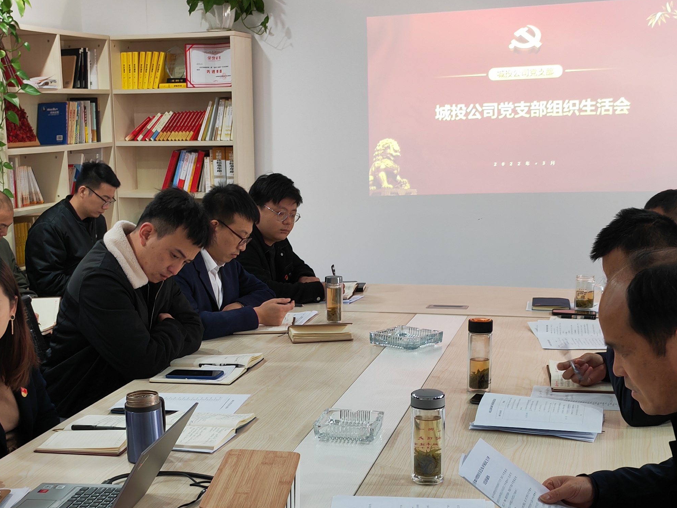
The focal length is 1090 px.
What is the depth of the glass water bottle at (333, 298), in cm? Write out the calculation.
Edge pixels: (332, 273), (335, 322)
Actual span ≈ 18.6 cm
Span in pixels = √((335 - 332)² + (322 - 273)²) = 49 px
Depth = focal length · actual span / span in pixels = 1090 · 18.6 / 49 = 413.8 cm
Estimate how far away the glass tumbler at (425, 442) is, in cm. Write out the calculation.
Edge pixels: (427, 388), (427, 484)
Actual span ≈ 19.9 cm
Span in pixels = 484 - 388 = 96 px
Depth = focal length · actual span / span in pixels = 1090 · 19.9 / 96 = 225.9 cm
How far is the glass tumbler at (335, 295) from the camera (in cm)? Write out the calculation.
Edge pixels: (332, 273), (335, 322)
Actual span ≈ 18.6 cm
Span in pixels = √((335 - 332)² + (322 - 273)²) = 49 px
Depth = focal length · actual span / span in pixels = 1090 · 18.6 / 49 = 413.8 cm
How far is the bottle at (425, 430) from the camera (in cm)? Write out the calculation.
Edge pixels: (427, 388), (427, 484)
Actual span ≈ 19.9 cm
Span in pixels = 484 - 388 = 96 px
Depth = focal length · actual span / span in pixels = 1090 · 19.9 / 96 = 225.9 cm
